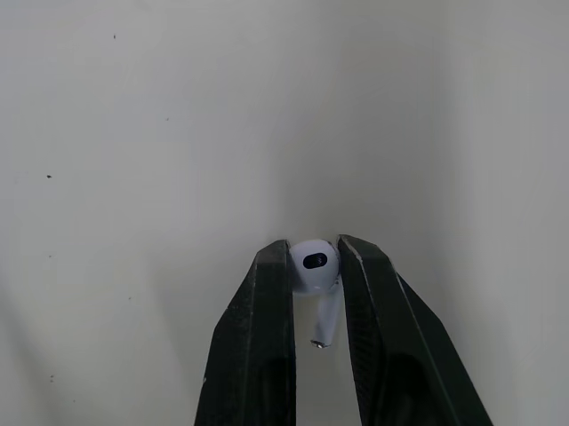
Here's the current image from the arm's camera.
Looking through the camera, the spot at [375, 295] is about 6.9 cm away.
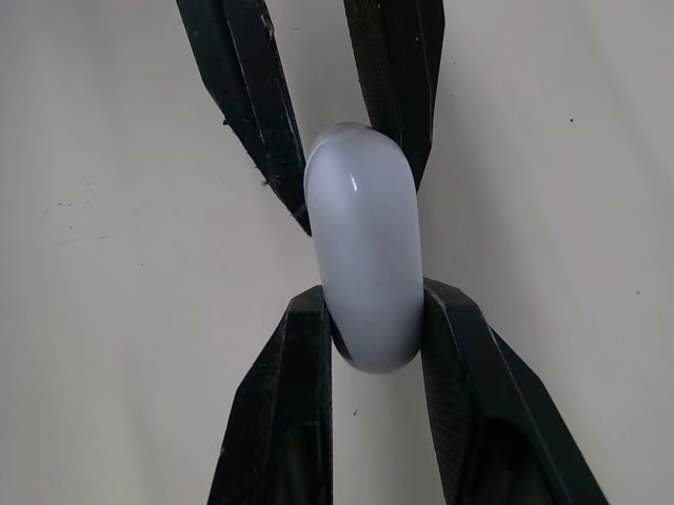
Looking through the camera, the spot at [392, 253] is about 7.6 cm away.
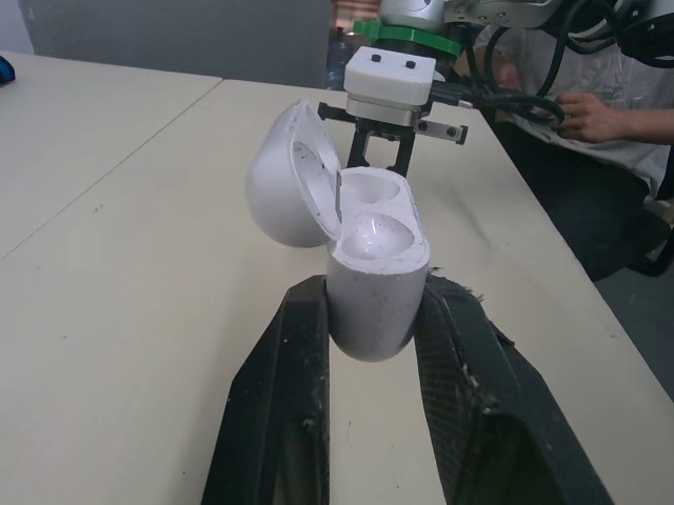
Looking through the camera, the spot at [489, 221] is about 34.9 cm away.
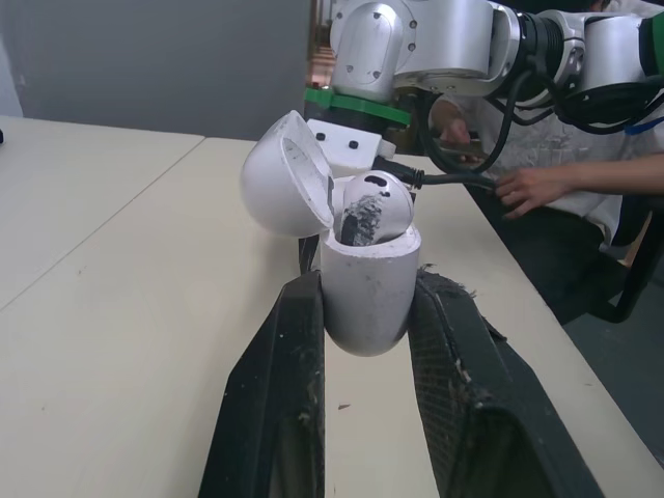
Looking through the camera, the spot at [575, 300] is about 89.6 cm away.
